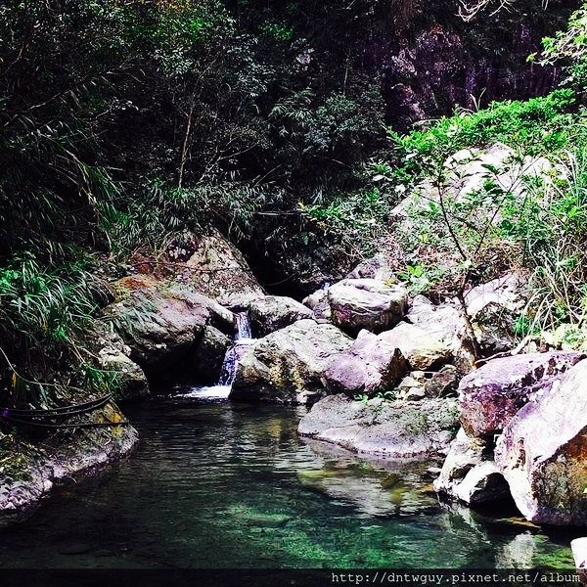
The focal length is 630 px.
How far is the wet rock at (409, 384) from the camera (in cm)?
654.7
